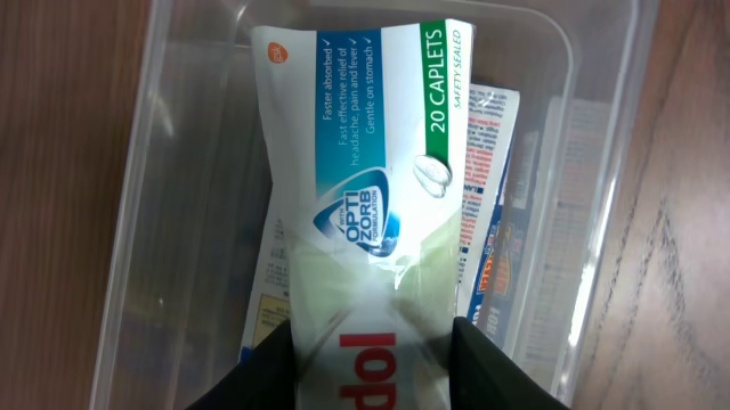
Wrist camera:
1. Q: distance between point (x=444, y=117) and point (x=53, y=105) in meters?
0.273 m
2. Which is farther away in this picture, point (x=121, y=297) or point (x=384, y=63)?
Point (x=121, y=297)
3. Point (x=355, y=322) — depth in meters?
0.077 m
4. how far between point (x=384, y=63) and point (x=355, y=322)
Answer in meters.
0.054 m
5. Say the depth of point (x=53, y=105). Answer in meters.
0.235 m
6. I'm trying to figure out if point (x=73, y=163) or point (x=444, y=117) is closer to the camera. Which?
Point (x=444, y=117)
